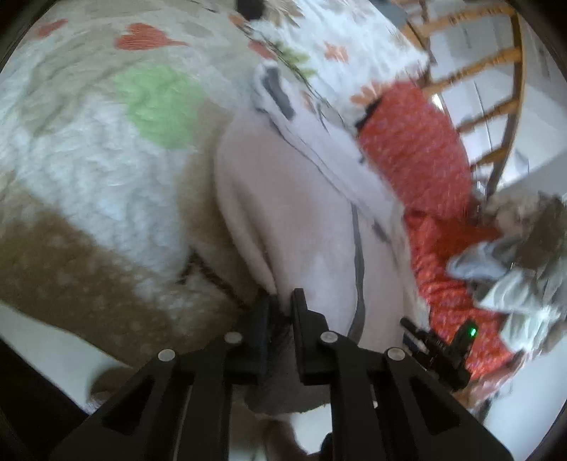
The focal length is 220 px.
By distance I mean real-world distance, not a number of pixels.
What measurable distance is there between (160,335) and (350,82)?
622mm

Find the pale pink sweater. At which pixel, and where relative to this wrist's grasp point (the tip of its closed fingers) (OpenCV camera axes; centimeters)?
(298, 216), offset (1.6, -5.4, 6.8)

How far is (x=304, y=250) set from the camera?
188 mm

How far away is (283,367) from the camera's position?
0.409 ft

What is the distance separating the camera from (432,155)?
630 mm

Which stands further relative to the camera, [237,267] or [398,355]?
[237,267]

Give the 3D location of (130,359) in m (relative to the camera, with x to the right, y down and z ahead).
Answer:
(-0.101, 0.082, 0.104)

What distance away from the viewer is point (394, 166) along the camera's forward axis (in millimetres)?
717

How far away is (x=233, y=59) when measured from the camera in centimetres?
24.5

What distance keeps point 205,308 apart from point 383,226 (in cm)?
39.9

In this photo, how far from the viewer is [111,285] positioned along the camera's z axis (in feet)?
0.33

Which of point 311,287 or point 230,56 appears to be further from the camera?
point 230,56

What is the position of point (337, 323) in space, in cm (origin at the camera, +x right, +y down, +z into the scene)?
(5.4, 8.1, 19.0)

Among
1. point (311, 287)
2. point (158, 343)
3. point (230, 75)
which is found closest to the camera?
point (158, 343)

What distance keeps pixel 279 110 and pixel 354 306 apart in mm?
245

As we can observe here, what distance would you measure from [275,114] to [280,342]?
234 millimetres

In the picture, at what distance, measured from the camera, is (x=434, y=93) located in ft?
1.85

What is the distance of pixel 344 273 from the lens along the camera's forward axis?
22.8 centimetres
